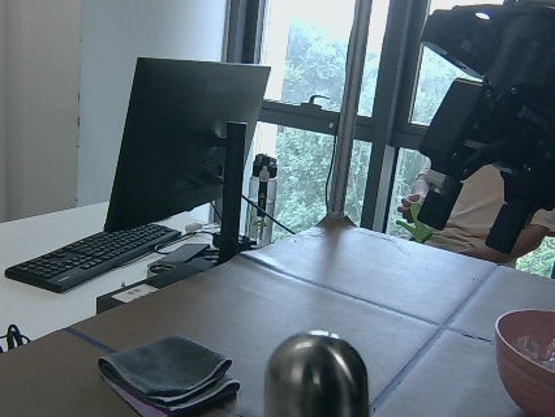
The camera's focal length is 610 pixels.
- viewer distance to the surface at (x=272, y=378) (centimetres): 13.5
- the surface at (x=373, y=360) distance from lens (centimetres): 81.6
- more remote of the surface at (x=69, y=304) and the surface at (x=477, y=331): surface at (x=69, y=304)
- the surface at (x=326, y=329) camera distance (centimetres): 89.3
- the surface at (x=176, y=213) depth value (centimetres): 125.0
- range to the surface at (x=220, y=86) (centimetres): 124.6
